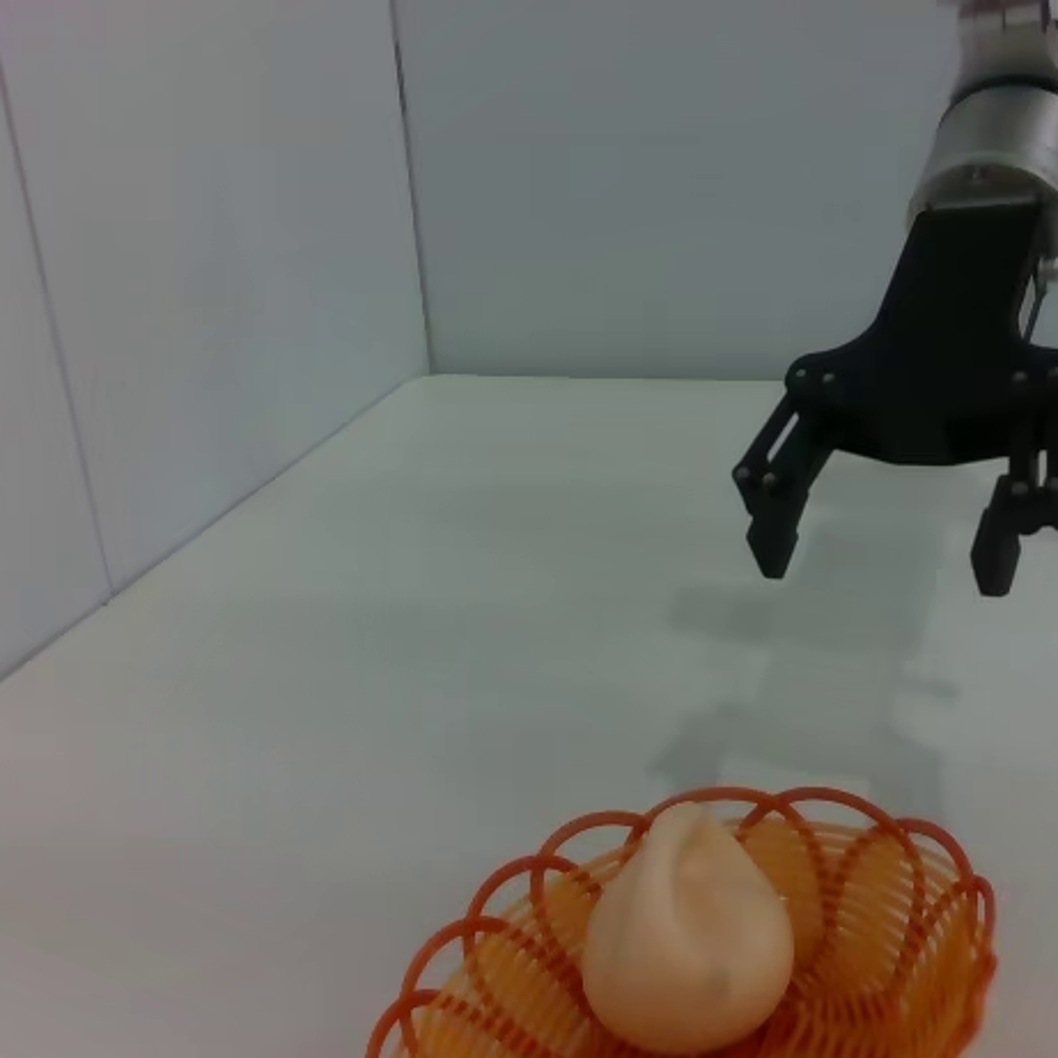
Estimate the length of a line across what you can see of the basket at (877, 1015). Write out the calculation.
Real size: about 15.0 cm
Edges: (428, 944), (992, 944)
Size in pixels = 992 - 428 = 564 px
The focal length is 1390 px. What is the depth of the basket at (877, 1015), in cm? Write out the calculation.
Depth = focal length * real size / size in pixels = 1390 * 15.0 / 564 = 37.0 cm
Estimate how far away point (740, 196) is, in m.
0.891
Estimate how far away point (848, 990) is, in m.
0.367
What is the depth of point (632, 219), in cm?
91.4
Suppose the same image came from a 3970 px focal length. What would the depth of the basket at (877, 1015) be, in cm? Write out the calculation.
Depth = focal length * real size / size in pixels = 3970 * 15.0 / 564 = 105.6 cm
